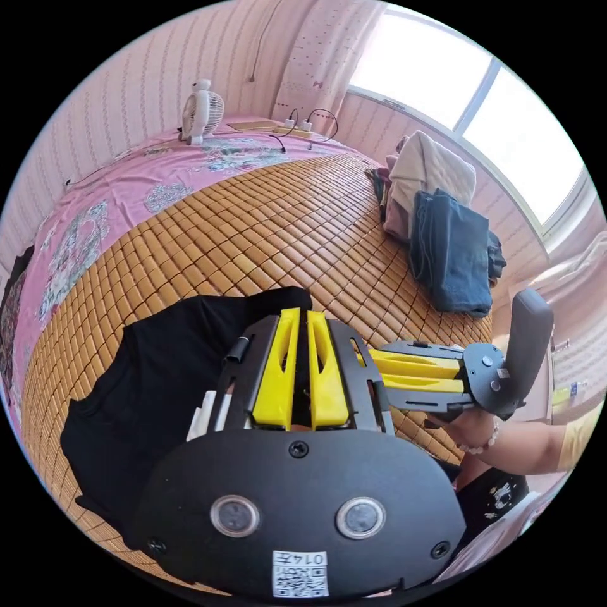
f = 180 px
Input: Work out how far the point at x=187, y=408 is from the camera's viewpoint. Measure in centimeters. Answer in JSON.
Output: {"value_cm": 17.5}
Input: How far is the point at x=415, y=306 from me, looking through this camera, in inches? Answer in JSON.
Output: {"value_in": 12.9}
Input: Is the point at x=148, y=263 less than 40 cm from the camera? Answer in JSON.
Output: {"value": true}
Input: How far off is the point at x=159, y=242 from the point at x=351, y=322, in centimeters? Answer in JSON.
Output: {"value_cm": 38.5}
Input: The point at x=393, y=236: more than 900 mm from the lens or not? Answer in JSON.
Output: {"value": false}
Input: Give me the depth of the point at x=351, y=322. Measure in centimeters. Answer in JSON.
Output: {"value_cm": 27.8}
